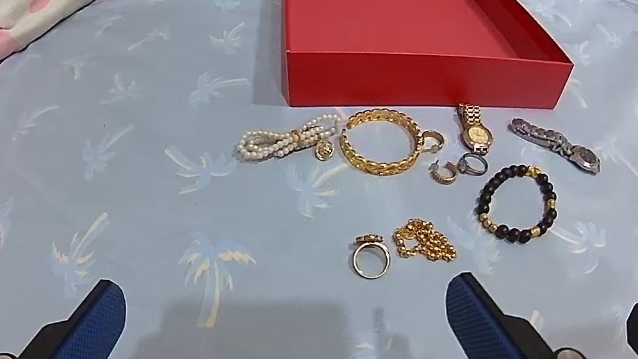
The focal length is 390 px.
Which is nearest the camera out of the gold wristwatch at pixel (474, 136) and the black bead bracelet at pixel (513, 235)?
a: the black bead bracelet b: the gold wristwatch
a
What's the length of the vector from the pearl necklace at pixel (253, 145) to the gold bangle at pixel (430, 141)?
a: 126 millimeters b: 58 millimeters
a
